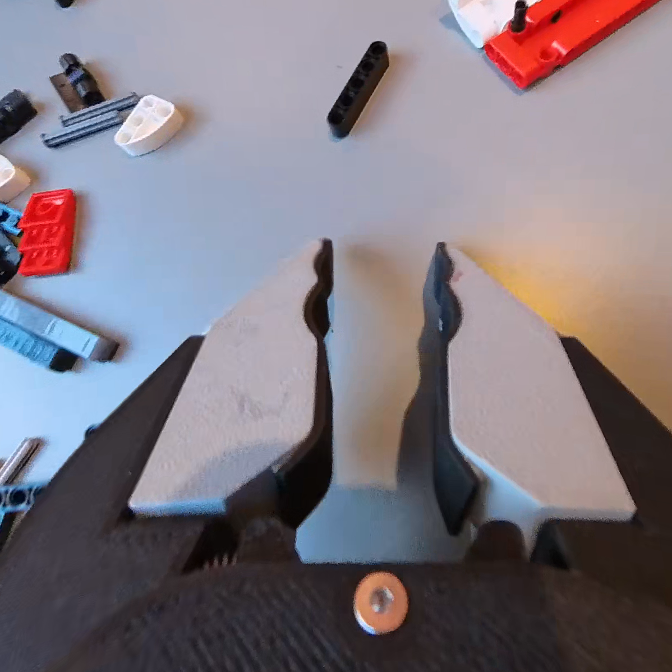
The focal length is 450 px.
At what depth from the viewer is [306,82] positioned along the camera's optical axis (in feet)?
0.56

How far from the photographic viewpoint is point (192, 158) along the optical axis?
0.18 meters

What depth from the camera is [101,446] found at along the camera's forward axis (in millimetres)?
78

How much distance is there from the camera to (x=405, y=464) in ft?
0.47

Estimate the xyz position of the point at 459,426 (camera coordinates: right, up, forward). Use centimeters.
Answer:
(2.1, -1.4, 7.5)

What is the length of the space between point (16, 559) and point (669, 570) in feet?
0.27

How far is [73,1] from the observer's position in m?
0.20

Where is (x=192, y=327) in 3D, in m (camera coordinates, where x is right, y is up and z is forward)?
(-0.048, 0.005, 0.166)

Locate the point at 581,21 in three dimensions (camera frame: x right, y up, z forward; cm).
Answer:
(9.2, 11.8, 14.7)

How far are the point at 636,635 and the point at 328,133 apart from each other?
6.47 inches

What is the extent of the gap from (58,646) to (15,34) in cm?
25.0

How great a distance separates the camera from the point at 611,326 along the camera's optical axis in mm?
135

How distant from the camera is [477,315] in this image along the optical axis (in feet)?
0.32

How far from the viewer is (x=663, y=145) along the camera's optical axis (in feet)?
0.45

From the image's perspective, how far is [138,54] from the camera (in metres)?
0.19
